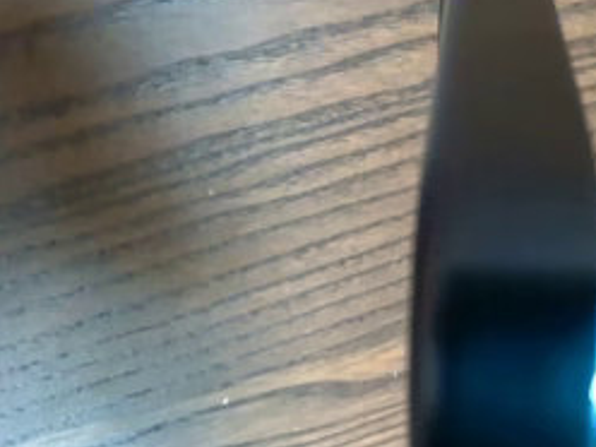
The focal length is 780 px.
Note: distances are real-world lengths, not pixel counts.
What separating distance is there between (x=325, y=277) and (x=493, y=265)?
0.564 feet

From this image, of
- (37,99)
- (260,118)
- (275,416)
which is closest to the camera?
(37,99)

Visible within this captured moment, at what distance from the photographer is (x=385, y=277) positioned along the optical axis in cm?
22.6

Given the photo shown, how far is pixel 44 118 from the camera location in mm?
175

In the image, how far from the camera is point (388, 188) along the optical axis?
21.7 centimetres

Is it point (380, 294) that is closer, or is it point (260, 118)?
point (260, 118)

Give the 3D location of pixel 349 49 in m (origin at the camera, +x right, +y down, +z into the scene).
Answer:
(0.014, -0.043, 0.199)

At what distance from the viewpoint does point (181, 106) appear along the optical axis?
186 millimetres

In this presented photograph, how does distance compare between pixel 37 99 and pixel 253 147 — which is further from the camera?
pixel 253 147

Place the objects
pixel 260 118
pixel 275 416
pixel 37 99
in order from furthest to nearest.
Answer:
pixel 275 416
pixel 260 118
pixel 37 99

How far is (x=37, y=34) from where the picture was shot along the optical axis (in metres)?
0.169

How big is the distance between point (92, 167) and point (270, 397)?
3.18 inches

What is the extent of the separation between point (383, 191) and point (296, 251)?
2.9 cm

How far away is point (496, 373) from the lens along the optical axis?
45 mm

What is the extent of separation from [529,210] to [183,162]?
14.7cm

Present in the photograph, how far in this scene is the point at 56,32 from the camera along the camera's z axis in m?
0.170

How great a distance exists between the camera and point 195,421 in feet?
0.697

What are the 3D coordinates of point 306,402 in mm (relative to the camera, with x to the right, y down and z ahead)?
(3, 52, 227)

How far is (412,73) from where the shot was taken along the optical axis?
0.687 ft

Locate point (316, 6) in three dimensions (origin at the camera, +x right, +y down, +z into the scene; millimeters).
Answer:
(5, -51, 192)

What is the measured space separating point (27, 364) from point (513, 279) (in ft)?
0.537

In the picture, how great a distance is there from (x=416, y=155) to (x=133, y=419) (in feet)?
0.334
